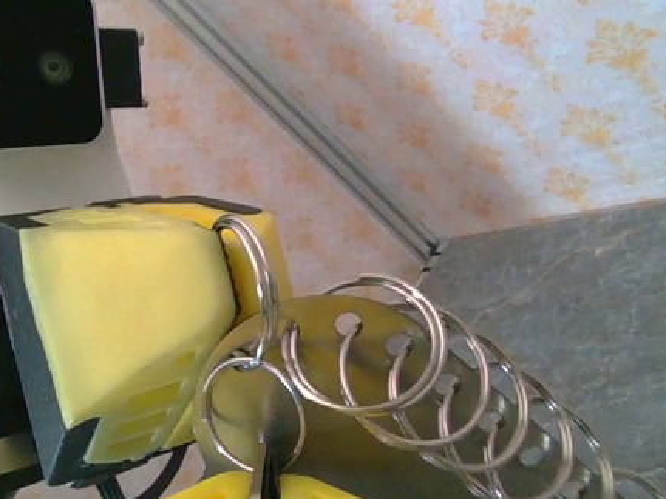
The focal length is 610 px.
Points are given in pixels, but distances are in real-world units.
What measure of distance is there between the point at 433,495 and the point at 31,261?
80 mm

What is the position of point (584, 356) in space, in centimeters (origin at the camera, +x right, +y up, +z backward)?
(21.3, -9.1, -53.0)

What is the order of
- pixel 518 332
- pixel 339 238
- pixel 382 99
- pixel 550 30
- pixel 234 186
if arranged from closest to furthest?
pixel 550 30 → pixel 518 332 → pixel 382 99 → pixel 234 186 → pixel 339 238

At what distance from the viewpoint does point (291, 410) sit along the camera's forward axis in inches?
3.92

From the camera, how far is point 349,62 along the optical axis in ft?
2.360

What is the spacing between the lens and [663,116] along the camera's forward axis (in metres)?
0.539

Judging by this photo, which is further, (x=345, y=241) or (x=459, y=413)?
(x=345, y=241)

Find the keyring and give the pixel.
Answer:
(269, 277)

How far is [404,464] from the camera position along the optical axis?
104mm

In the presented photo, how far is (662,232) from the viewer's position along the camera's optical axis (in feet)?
1.871

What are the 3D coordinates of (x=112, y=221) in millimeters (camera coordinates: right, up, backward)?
(-38, 5, -101)

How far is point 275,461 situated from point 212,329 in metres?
0.026

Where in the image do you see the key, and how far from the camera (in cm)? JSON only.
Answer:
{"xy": [266, 484], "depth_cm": 8.4}

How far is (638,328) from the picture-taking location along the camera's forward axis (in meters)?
0.508

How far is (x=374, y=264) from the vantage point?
2.999ft

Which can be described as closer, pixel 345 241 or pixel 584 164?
pixel 584 164

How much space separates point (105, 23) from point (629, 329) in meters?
0.684

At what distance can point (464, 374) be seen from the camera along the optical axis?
0.359 feet

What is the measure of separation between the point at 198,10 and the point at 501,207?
46.4 cm
